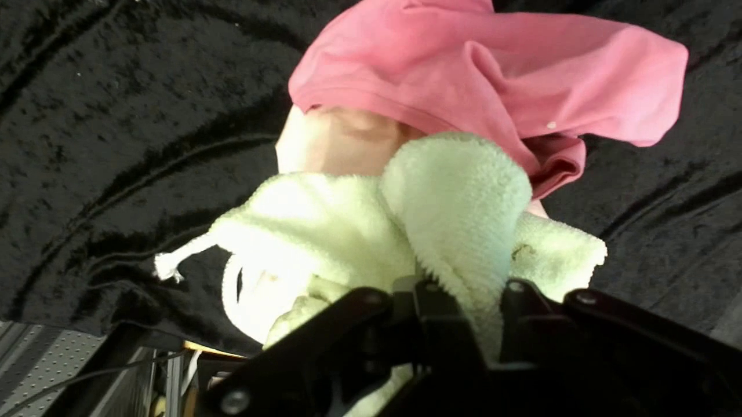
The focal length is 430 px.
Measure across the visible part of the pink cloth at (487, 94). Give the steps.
Physical span: about 26.1 cm
Edges: (299, 63), (671, 126)
Apparent span = sqrt((671 - 299)^2 + (126 - 63)^2) = 377 px
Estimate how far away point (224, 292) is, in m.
0.43
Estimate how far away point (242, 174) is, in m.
0.39
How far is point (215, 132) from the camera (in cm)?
37.2
